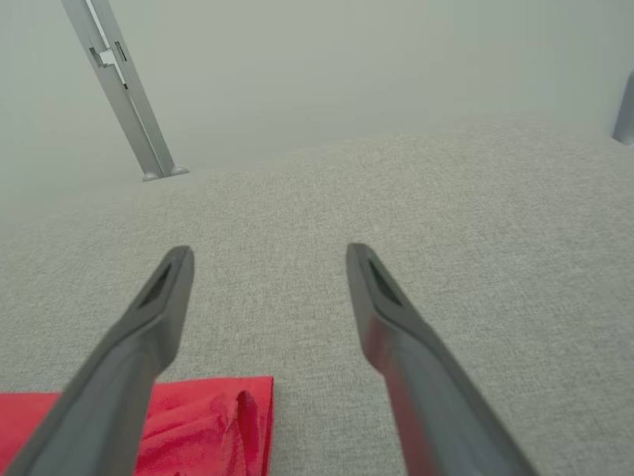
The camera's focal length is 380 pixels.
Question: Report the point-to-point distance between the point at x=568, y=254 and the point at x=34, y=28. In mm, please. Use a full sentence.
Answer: The direct distance between the point at x=568, y=254 and the point at x=34, y=28 works out to 844 mm.

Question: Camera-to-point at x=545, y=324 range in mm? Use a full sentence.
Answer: Measured from the camera, the point at x=545, y=324 is 231 mm away.

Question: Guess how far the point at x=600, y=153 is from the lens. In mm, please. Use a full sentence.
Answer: From the viewpoint of this photo, the point at x=600, y=153 is 372 mm away.

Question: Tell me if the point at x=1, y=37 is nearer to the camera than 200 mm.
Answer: no

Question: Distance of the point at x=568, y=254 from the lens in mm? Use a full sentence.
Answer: Looking through the camera, the point at x=568, y=254 is about 270 mm away.

